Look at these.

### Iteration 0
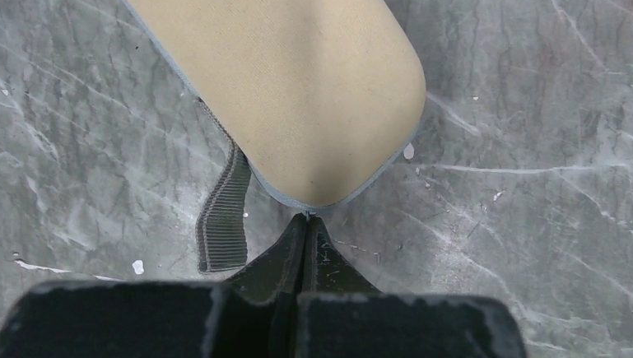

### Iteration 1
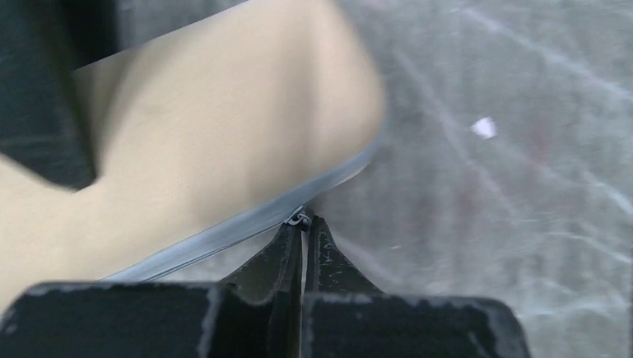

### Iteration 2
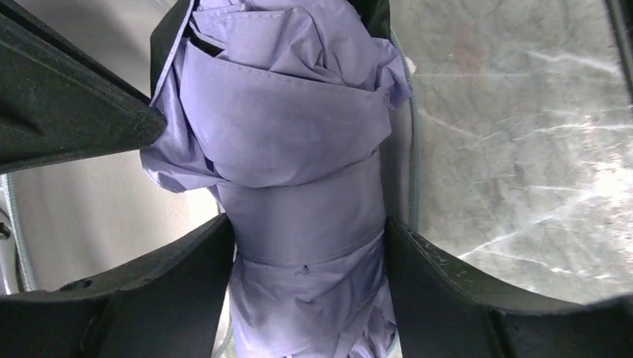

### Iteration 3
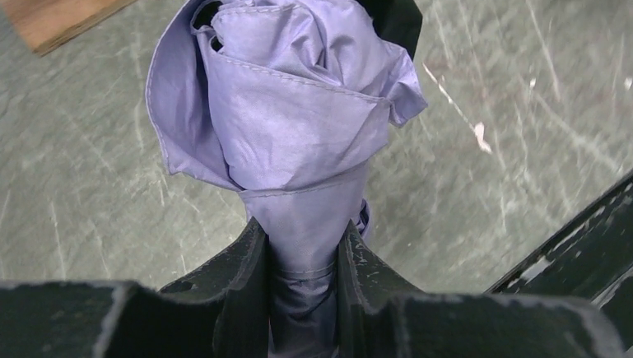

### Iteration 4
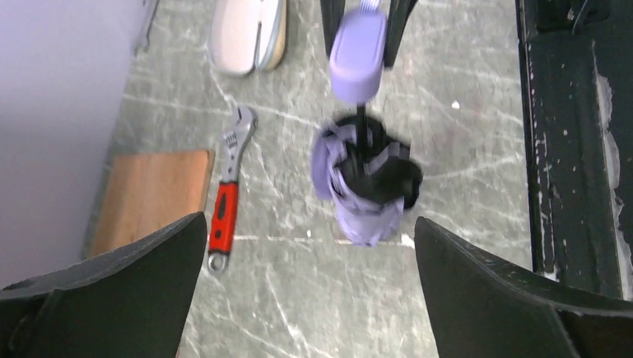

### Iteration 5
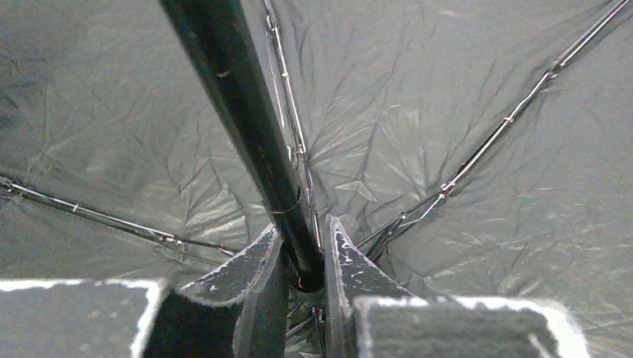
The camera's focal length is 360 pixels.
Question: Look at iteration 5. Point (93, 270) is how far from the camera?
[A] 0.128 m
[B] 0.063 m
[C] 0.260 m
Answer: C

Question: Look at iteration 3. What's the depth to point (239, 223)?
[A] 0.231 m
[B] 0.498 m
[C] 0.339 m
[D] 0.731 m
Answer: C

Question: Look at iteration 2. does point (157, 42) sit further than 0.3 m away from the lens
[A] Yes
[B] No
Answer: B

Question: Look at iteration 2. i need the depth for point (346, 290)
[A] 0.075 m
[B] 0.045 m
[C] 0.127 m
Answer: C

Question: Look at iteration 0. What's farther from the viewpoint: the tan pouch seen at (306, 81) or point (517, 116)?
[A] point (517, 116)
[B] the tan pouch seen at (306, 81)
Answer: A

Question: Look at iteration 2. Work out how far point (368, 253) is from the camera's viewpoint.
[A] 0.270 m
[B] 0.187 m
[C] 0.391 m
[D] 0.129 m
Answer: D

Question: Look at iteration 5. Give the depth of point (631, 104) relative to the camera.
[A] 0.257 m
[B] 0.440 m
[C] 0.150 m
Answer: A

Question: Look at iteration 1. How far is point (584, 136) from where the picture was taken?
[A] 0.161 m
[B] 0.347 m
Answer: A

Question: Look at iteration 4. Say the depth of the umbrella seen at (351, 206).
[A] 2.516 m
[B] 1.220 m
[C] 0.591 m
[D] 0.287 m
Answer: D

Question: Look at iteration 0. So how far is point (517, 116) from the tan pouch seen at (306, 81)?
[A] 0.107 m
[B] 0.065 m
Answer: A

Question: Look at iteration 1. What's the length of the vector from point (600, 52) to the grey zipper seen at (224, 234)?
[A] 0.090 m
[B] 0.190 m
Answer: B

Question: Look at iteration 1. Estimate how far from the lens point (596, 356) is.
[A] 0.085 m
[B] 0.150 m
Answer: B

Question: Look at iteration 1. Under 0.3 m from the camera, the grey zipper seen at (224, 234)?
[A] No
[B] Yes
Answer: B

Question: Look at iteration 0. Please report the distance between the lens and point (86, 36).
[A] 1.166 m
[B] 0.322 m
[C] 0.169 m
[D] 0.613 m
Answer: C

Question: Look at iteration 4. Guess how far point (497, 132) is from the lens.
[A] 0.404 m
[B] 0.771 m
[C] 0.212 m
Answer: A

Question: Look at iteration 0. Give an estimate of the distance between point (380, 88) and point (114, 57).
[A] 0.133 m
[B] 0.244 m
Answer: A

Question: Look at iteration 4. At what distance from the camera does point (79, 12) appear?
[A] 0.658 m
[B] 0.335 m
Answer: A

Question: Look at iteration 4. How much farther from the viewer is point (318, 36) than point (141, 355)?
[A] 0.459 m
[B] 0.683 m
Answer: A

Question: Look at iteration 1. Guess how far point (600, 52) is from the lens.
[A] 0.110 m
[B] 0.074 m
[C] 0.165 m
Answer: C

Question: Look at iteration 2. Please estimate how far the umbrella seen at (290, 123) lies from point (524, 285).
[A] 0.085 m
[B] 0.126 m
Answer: B

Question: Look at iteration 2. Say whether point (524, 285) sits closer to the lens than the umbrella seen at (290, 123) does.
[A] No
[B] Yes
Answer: A

